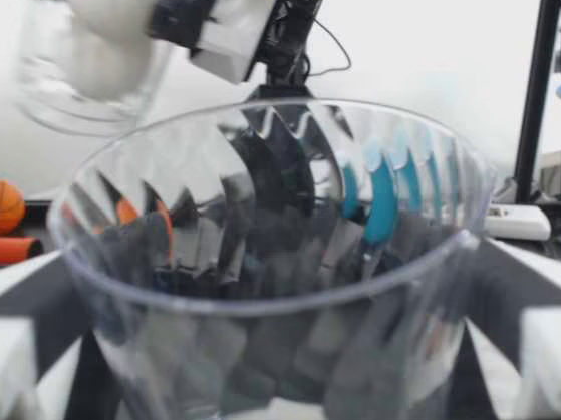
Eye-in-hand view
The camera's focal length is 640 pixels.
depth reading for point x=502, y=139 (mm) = 853
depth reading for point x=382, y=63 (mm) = 816
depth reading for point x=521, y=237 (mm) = 772
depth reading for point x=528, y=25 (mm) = 783
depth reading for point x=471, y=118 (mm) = 848
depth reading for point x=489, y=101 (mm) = 834
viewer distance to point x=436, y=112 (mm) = 846
